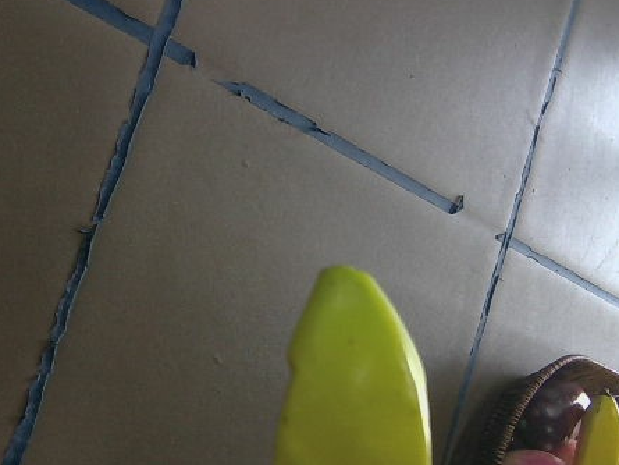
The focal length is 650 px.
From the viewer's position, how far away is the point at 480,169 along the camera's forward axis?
574mm

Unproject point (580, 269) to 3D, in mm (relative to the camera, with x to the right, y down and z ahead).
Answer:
(305, 42, 731)

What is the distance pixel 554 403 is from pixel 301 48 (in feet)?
1.38

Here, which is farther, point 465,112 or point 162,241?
point 465,112

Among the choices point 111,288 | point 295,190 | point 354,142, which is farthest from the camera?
point 354,142

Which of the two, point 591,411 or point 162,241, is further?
point 591,411

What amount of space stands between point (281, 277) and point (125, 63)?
0.17 m

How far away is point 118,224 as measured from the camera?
0.35 meters

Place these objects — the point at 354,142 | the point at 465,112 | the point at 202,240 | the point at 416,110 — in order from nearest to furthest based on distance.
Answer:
1. the point at 202,240
2. the point at 354,142
3. the point at 416,110
4. the point at 465,112

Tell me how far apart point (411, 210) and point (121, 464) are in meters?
0.28

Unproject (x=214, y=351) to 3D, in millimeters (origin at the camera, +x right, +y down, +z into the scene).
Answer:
(-60, 75, 408)

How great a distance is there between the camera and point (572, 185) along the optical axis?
0.69 metres

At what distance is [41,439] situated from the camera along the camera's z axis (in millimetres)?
339

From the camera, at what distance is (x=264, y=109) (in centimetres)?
40.9

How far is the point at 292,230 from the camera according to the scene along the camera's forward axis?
1.434 ft

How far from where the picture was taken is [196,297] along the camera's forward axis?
0.39 m

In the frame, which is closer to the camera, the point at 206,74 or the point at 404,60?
the point at 206,74

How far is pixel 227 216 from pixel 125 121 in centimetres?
8.7

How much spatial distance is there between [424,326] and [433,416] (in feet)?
0.29

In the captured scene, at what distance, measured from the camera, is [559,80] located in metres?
0.65

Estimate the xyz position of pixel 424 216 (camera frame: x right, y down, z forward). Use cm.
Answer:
(9.4, -1.3, 53.1)

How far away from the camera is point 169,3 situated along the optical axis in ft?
1.17

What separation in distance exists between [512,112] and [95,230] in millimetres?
407
